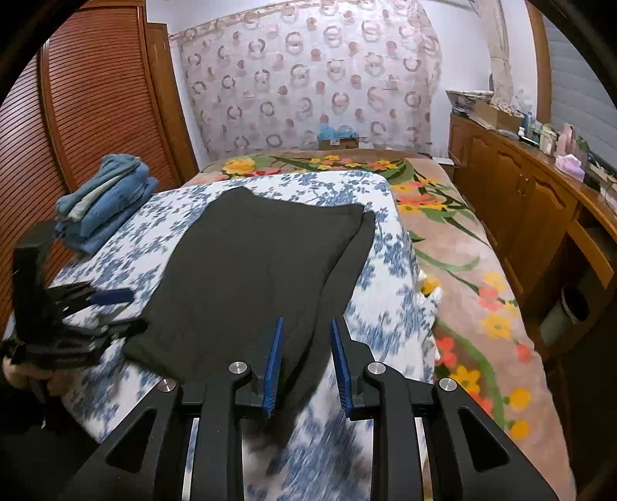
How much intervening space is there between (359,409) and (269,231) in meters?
0.231

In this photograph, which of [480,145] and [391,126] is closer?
[480,145]

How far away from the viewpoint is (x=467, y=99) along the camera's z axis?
1140 millimetres

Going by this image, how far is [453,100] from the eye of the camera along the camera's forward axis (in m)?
1.321

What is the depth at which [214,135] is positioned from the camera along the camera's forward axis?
193.4 centimetres

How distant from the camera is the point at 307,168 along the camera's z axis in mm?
1150

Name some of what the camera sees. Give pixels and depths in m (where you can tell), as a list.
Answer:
- cluttered wooden cabinet (521, 200)
- flowered blanket (463, 270): 0.534 m
- wooden wardrobe (96, 96)
- pants (251, 270): 0.227 m

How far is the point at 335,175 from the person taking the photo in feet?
1.286

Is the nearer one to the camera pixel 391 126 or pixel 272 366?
pixel 272 366

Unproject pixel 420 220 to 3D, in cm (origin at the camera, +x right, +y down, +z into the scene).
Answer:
(37.3, -14.7, 71.5)

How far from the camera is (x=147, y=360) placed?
0.533 ft

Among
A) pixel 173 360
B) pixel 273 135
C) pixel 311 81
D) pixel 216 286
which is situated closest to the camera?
pixel 173 360

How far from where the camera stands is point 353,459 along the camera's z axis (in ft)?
0.351

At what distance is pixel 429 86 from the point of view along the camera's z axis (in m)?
1.310

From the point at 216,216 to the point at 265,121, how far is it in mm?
1906

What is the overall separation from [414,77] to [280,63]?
1.053m

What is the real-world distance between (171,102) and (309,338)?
7.622 feet

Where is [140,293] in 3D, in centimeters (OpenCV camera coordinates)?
(-19.8, 3.4, 24.5)
